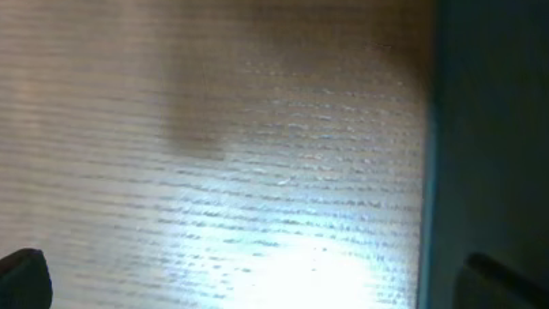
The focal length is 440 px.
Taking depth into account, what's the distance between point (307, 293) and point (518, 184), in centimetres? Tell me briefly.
8.3 cm or so.
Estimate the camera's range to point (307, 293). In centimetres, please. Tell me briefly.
Somewhere near 17.0 cm.
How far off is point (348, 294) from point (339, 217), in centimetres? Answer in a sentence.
It comes to 3.0 cm.
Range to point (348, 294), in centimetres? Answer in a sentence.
I'd say 16.9 cm.
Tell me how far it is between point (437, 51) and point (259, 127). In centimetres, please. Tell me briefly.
Roughly 6.5 cm in a straight line.
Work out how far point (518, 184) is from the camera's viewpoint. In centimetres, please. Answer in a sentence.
Its depth is about 15.6 cm.
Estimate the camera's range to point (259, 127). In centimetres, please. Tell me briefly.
Maybe 15.6 cm.
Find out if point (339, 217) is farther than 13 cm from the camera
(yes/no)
Yes
